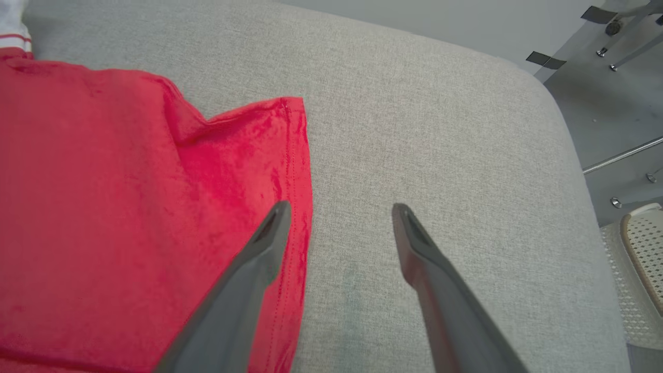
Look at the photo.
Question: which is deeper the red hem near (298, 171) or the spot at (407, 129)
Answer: spot at (407, 129)

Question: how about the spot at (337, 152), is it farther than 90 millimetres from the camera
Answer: Yes.

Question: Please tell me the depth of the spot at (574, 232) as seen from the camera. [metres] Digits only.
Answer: 0.227

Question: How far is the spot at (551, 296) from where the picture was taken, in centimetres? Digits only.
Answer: 19.3

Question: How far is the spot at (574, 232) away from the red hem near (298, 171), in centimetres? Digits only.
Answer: 25.7

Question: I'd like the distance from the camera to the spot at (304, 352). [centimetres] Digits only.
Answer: 15.3

